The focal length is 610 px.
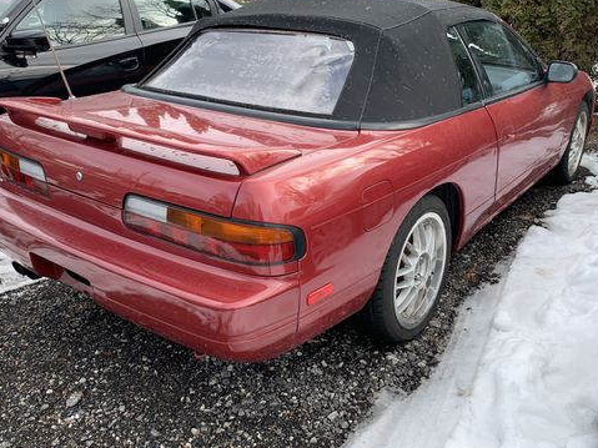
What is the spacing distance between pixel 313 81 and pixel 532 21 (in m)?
5.40

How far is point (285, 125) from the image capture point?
2.54 metres

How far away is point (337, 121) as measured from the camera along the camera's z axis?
2.55 meters

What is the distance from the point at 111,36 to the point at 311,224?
3518 mm

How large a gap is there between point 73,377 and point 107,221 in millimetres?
803

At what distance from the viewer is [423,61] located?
2.90 metres

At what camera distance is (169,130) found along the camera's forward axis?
2382 mm

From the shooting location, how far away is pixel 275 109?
2.69m

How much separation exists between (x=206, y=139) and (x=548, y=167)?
3.04m

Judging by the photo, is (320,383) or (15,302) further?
(15,302)

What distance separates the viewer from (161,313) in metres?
2.13

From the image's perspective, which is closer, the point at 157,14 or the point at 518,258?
the point at 518,258

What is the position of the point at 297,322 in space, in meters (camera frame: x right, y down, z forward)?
(0.00, 0.34, 2.14)

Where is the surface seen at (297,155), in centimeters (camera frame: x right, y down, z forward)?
(0, -25, 218)

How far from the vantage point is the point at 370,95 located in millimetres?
2608

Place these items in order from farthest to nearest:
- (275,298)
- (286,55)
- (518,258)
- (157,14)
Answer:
(157,14), (518,258), (286,55), (275,298)

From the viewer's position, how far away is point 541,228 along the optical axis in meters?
4.13

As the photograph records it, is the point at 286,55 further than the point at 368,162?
Yes

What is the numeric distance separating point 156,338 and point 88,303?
53 cm

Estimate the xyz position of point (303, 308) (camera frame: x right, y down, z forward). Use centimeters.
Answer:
(2, 29, 214)

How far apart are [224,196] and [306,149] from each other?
0.44 m

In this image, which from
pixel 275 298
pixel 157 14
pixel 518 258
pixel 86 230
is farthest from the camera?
pixel 157 14

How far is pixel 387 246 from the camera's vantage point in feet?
8.16
